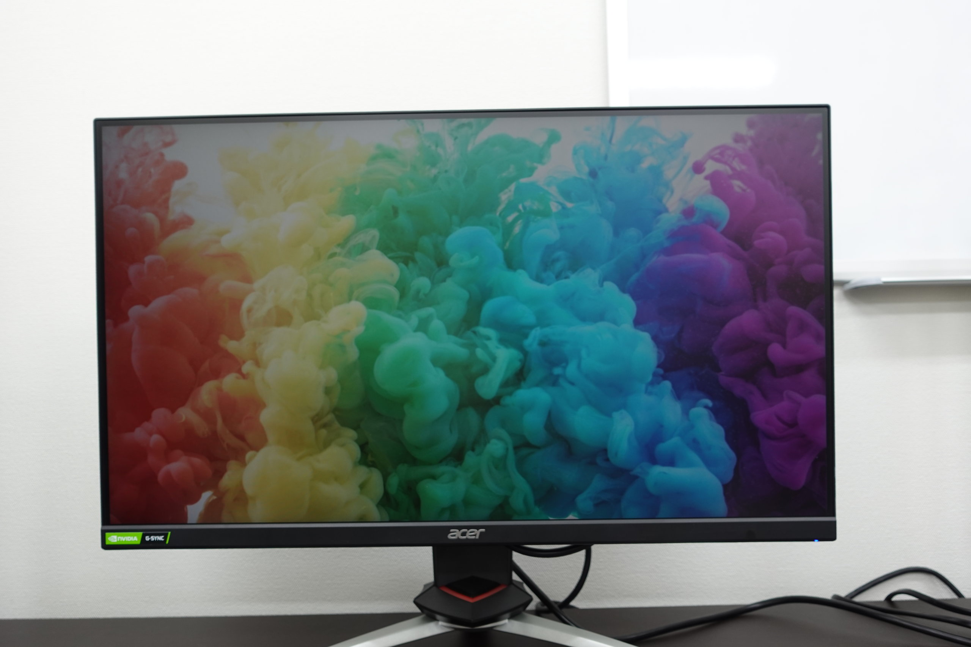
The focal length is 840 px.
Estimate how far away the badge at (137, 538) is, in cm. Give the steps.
Edge pixels: (104, 539), (169, 537)
Actual size: about 5.4 cm
Apparent size = sqrt((169 - 104)^2 + (539 - 537)^2) = 65 px
Depth = focal length * actual size / apparent size = 840 * 5.4 / 65 = 69.8 cm
